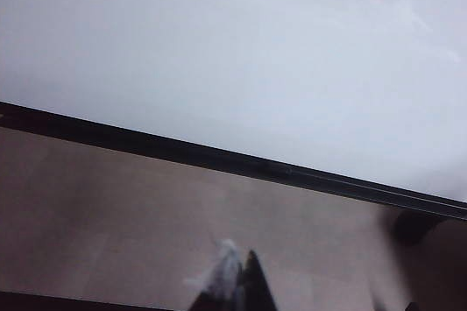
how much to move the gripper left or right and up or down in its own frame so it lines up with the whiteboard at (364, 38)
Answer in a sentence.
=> Move 3.9 inches to the right and 2.7 inches down.
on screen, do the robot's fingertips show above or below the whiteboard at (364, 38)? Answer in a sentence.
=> The robot's fingertips appear below the whiteboard at (364, 38) in the photo.
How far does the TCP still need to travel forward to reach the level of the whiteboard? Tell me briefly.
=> 14.2 inches in the pointing direction.
